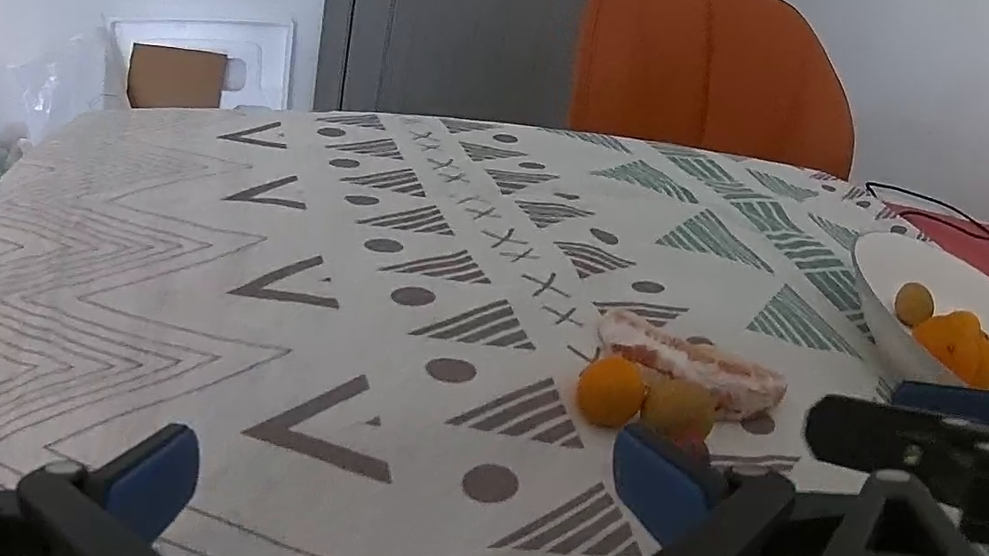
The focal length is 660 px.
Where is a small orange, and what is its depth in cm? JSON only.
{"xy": [611, 388], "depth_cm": 22.3}
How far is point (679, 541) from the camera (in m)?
0.074
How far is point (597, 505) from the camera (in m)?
0.198
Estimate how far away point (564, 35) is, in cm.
167.5
